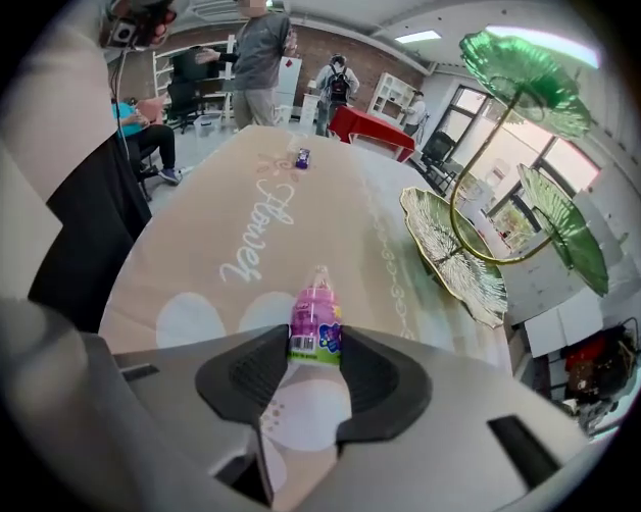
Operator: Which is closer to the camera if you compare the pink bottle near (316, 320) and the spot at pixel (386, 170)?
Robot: The pink bottle near (316, 320)
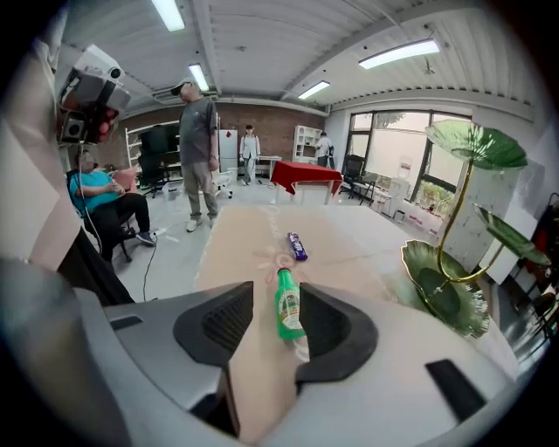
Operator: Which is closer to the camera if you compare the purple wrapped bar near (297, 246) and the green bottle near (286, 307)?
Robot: The green bottle
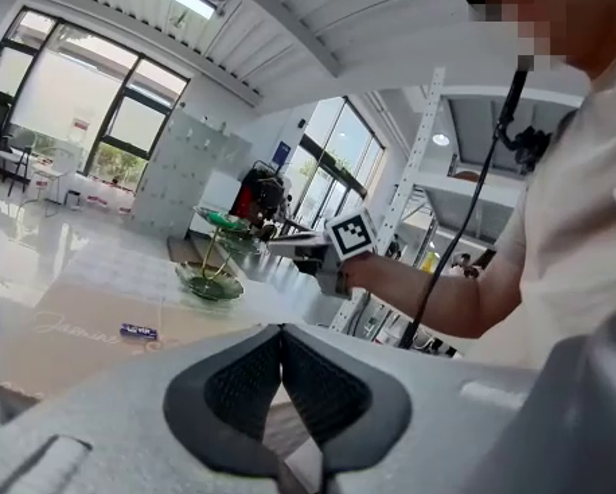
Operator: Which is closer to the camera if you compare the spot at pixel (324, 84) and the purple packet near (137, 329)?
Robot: The purple packet near (137, 329)
